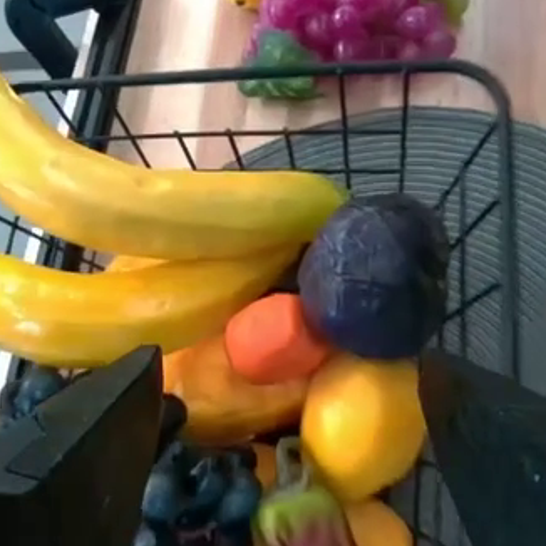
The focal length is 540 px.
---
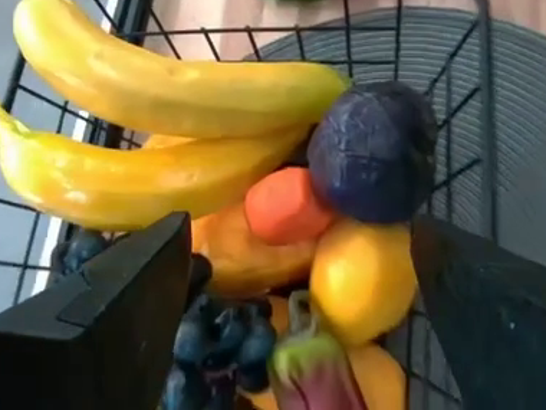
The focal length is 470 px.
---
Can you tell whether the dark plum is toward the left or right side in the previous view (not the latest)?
Right.

